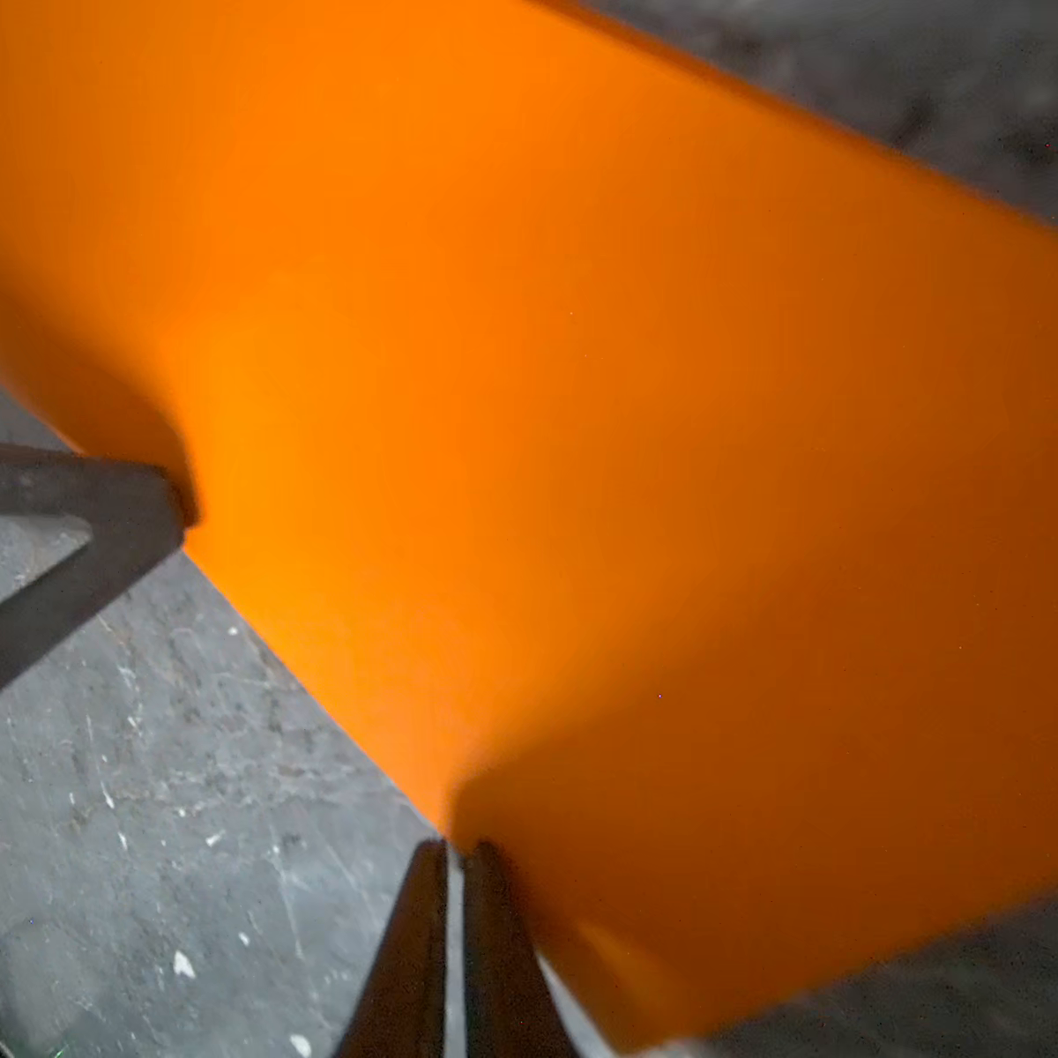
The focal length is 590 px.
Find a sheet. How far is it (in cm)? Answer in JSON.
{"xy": [656, 458], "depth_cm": 6.3}
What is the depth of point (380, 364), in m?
0.08
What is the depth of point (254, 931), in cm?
14.5
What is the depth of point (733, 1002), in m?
0.07
